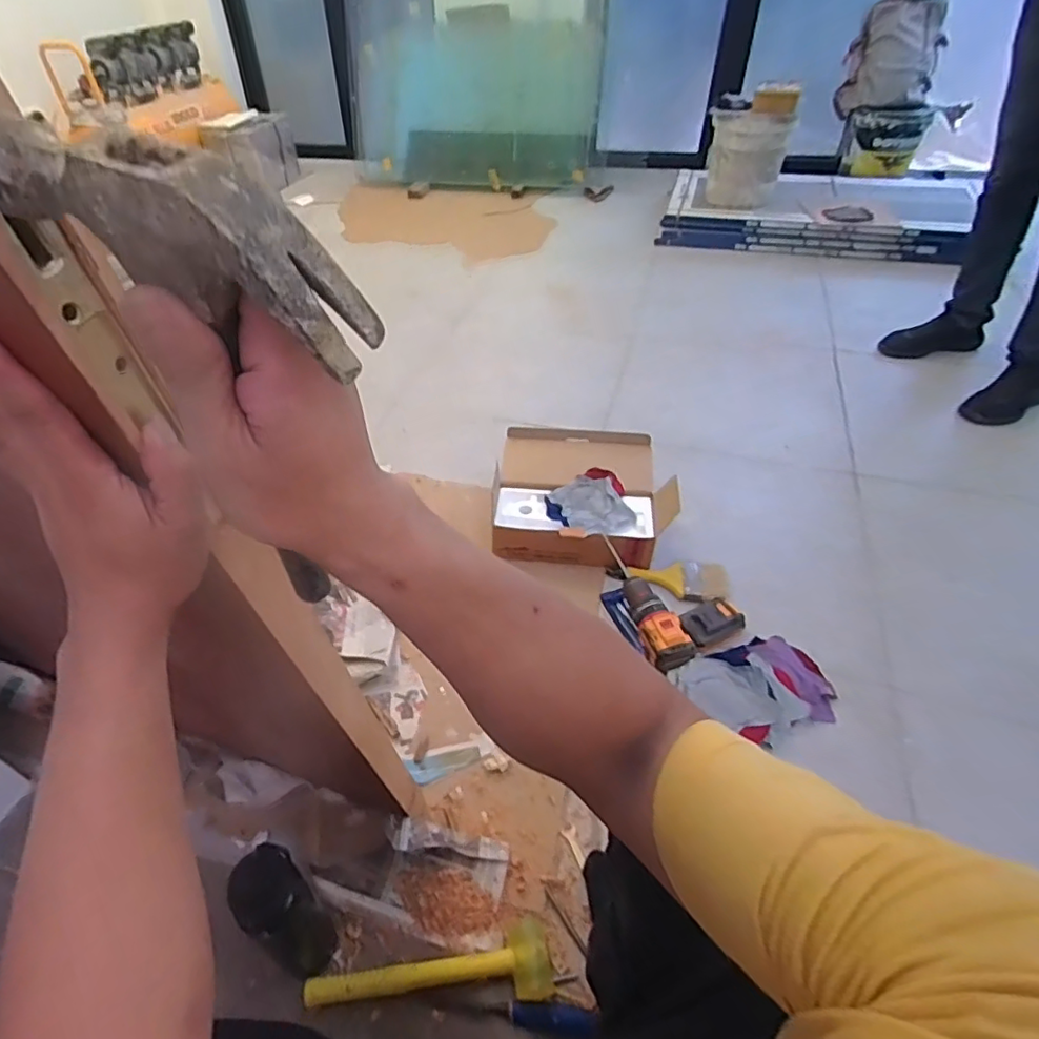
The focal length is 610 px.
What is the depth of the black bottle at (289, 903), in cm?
76.0
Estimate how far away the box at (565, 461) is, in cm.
133.5
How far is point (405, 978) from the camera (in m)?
0.758
